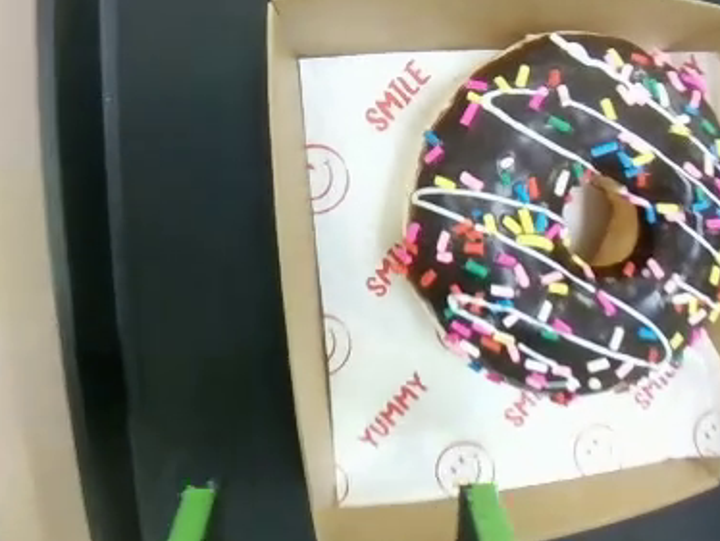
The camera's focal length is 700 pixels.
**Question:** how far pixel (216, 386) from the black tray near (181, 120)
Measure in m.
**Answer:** 0.07

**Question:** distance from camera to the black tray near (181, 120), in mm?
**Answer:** 162

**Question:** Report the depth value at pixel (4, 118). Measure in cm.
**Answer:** 16

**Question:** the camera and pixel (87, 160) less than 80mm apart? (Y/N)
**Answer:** N

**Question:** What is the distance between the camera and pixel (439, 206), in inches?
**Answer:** 6

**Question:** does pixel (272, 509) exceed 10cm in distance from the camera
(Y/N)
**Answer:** Y

